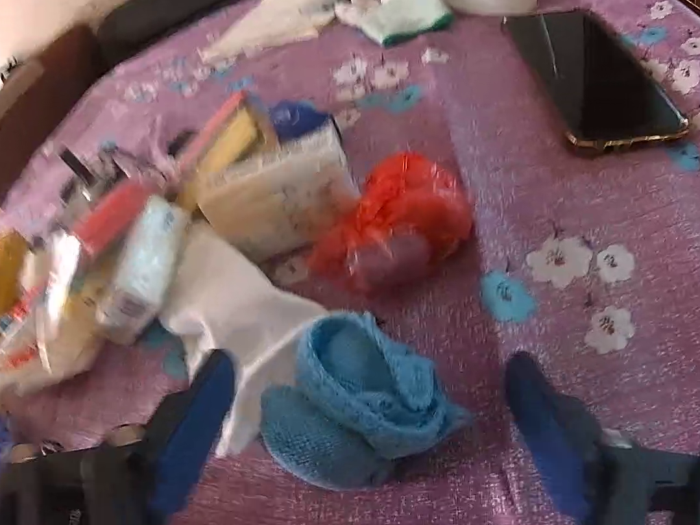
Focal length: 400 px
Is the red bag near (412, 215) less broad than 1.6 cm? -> No.
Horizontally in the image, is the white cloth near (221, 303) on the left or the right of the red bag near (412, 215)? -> left
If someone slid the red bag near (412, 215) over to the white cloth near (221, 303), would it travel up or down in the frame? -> down
